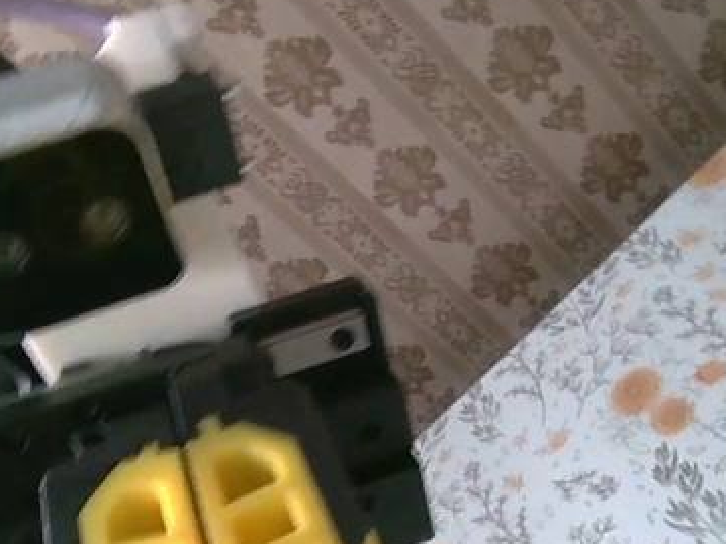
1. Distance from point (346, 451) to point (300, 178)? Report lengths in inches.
About 21.2 inches apart.
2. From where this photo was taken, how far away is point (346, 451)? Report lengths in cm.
About 18.1 centimeters from the camera.
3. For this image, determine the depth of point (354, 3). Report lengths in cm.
Somewhere near 65.8 centimeters.
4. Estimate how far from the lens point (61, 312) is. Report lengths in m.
Approximately 0.146 meters.
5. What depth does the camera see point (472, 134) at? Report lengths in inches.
The camera is 28.3 inches from point (472, 134).
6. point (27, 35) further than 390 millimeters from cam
Yes
